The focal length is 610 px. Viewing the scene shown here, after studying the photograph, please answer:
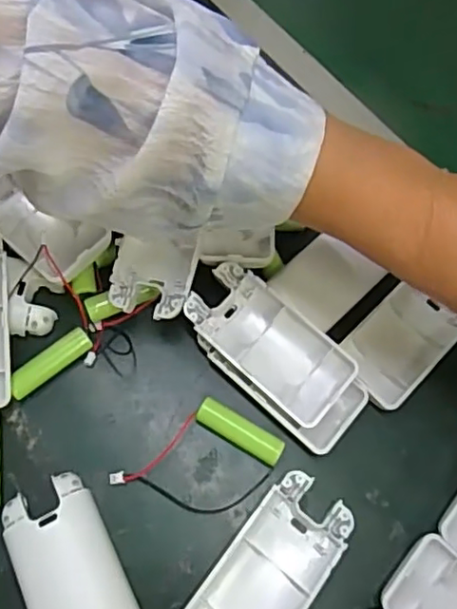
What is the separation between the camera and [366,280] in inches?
14.29

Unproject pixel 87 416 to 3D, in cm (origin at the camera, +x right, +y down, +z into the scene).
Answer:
(-7.8, 6.0, 34.6)

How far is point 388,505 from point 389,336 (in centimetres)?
9.4

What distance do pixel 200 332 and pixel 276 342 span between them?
4.2cm

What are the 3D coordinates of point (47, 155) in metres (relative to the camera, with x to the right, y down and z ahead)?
(-0.070, -0.059, 0.234)

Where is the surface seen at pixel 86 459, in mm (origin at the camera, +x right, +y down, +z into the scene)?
(-75, 80, 335)

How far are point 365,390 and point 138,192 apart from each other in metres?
0.168

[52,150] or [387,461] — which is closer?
[52,150]

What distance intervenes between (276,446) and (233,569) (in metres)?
0.063

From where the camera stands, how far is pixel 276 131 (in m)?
0.239

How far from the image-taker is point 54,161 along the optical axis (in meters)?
0.238

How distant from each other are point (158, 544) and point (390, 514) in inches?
4.81

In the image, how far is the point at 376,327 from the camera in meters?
0.371

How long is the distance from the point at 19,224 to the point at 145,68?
0.174 metres

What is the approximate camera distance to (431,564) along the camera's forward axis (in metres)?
0.324

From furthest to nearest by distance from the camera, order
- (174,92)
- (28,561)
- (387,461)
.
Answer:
1. (387,461)
2. (28,561)
3. (174,92)

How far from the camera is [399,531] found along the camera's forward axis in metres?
0.331

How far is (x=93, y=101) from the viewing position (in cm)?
22.6

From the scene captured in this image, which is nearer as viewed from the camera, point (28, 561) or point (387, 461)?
point (28, 561)

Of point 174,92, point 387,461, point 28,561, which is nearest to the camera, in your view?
point 174,92

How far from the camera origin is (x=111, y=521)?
0.324 meters

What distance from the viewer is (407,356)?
367mm
